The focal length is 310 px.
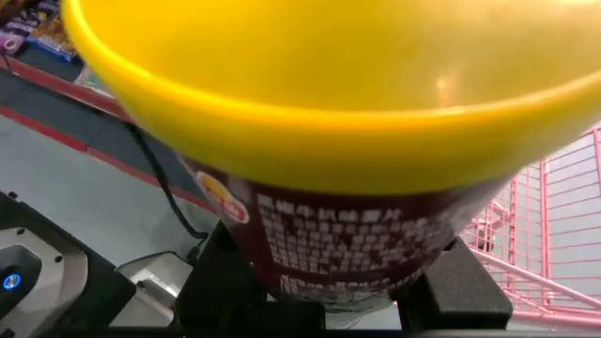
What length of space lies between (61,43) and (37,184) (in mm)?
644

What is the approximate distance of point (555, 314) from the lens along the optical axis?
45.3 cm

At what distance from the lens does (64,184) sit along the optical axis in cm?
119.1

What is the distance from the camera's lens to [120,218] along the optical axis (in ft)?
3.64

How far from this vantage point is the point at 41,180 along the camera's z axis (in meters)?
1.19

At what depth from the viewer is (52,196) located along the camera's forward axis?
3.789ft

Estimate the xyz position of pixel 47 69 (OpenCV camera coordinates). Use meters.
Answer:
(-0.670, -0.269, 0.821)

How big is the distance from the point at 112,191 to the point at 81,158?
0.768 ft

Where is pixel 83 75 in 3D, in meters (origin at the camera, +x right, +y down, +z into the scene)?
(-0.559, -0.247, 0.797)

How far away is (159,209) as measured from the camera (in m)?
1.12

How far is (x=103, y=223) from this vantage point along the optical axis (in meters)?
1.10

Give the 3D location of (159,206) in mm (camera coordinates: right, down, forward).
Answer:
(-511, 132, 1133)

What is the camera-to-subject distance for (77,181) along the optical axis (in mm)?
1199

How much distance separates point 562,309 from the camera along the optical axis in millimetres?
445
